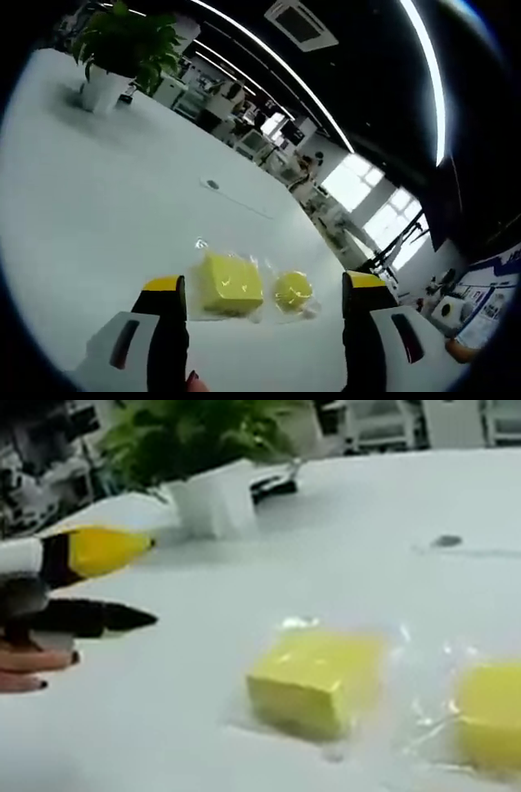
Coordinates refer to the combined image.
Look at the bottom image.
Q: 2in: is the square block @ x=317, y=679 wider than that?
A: yes
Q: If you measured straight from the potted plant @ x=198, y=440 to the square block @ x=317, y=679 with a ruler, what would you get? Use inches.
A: The square block @ x=317, y=679 lies at a distance from the potted plant @ x=198, y=440 of about 22.0in.
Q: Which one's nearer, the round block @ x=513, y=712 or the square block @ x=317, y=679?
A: From the camera's viewpoint, the closer of the round block @ x=513, y=712 and the square block @ x=317, y=679 is the round block.
